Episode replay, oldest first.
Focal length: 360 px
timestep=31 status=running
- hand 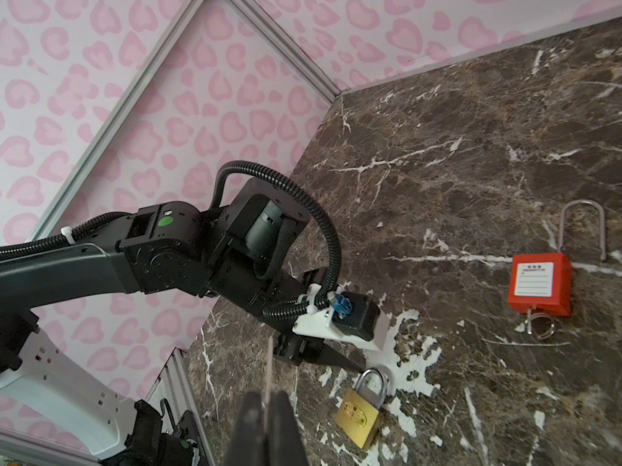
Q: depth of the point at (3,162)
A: 61.8 cm
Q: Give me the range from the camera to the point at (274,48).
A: 85.4 cm
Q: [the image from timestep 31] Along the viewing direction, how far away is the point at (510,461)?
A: 30.7 cm
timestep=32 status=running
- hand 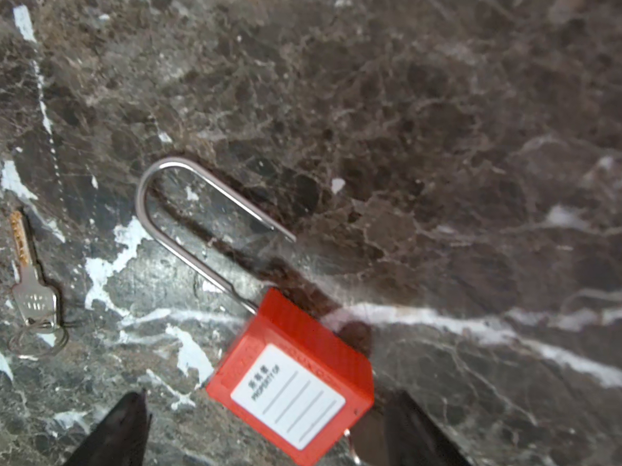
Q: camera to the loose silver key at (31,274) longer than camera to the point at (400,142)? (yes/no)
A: Yes
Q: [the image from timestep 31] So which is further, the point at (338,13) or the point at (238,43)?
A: The point at (238,43)
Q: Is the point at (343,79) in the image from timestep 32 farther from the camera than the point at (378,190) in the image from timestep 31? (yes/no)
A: No
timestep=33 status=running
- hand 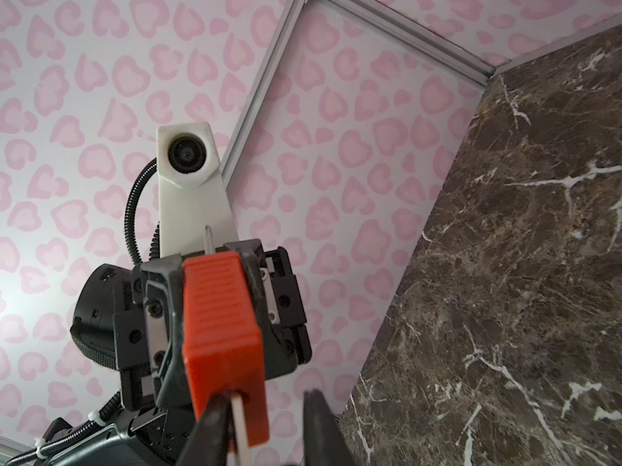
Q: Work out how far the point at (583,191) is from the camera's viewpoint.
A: 44.0 cm
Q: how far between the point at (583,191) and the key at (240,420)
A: 47.8 cm
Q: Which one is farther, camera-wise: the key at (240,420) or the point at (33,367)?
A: The point at (33,367)
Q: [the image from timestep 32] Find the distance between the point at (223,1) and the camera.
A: 10.3 cm
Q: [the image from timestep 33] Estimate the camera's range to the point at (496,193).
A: 56.8 cm
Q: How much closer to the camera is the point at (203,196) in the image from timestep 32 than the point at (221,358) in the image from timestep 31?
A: 56.2 cm
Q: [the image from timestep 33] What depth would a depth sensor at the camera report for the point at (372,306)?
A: 79.0 cm
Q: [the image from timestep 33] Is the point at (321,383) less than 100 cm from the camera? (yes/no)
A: Yes
